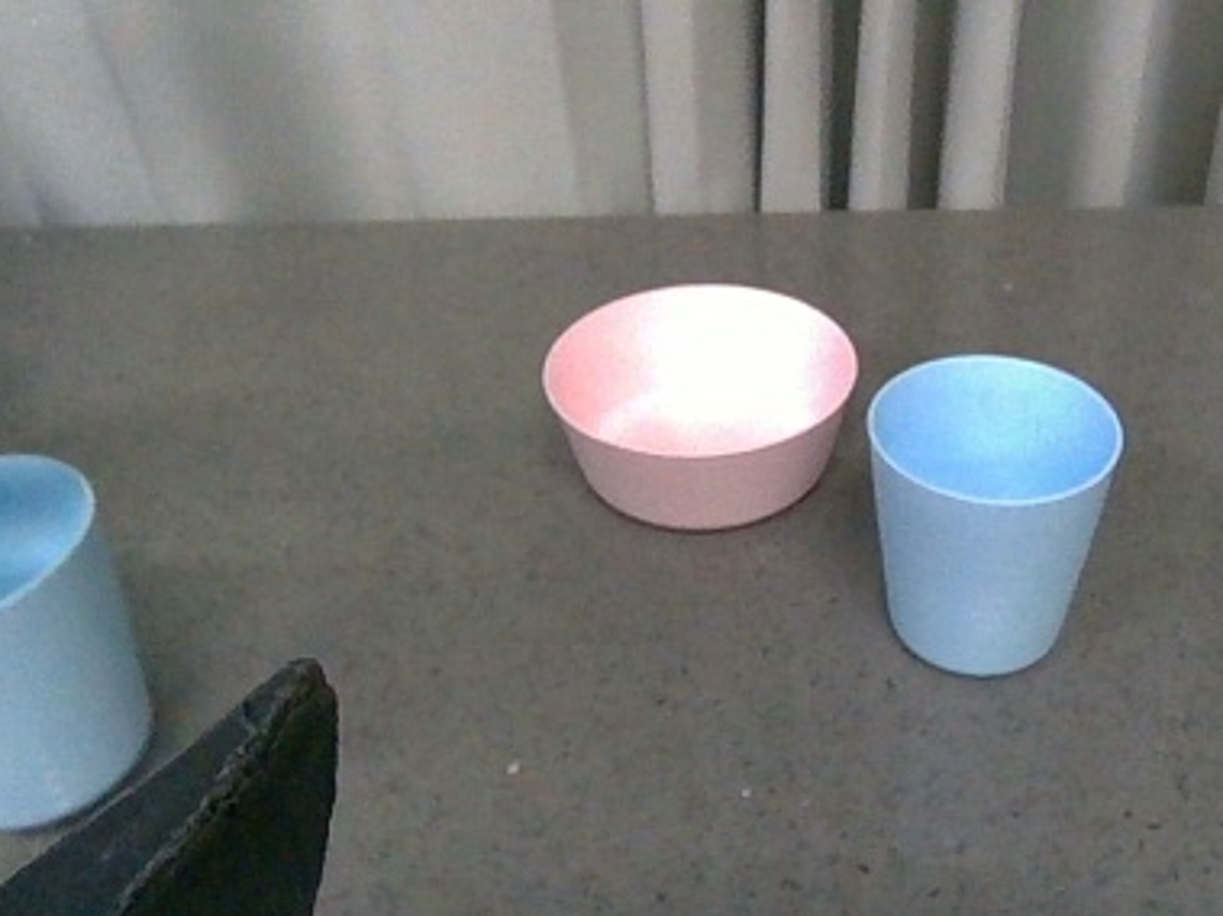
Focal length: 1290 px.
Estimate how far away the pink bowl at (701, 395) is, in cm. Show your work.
Actual span ~ 11.3 cm
Edges: (553, 406), (843, 406)
Span in the image = 843 - 553 = 290 px
Depth = focal length * actual span / span in the image = 1290 * 11.3 / 290 = 50.3 cm
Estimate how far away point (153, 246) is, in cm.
71.5
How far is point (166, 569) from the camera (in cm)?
47.6
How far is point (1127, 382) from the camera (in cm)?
57.9
